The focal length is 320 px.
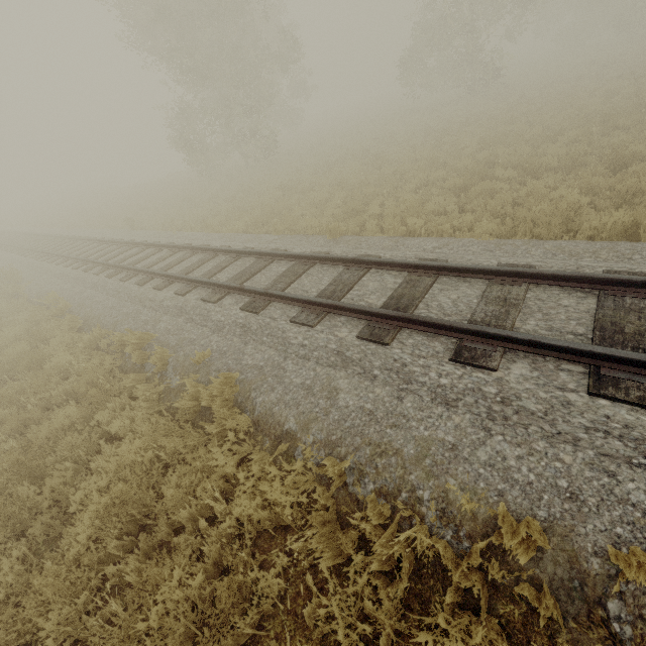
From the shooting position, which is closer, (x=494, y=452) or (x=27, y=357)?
(x=494, y=452)

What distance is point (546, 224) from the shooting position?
265 inches

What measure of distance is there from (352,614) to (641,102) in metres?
18.5

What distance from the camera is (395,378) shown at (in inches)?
167

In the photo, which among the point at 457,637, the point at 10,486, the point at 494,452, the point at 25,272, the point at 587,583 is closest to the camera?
the point at 457,637

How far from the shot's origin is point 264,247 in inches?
359

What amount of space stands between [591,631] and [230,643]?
2892mm

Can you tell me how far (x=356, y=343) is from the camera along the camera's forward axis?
15.8 ft

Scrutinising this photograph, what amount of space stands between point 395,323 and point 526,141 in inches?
489

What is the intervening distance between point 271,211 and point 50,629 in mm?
12527

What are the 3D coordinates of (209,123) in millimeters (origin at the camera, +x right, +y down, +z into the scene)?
(-7136, -12527, 20297)

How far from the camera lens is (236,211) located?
15.0 m

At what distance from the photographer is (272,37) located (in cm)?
2652

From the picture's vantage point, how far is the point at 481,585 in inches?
103

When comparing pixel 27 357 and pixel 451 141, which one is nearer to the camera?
pixel 27 357

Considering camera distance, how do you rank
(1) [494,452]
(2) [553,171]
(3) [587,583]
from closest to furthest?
(3) [587,583], (1) [494,452], (2) [553,171]

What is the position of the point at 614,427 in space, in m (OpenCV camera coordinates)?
(2.72, 0.98, 3.02)

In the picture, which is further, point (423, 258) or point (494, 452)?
point (423, 258)

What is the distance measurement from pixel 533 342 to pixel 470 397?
0.98 meters

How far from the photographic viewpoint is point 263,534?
3668 millimetres

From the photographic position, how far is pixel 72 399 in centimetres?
657

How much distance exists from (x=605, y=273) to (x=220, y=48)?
2085 centimetres

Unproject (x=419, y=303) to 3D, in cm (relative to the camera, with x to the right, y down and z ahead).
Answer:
(156, -32, 521)
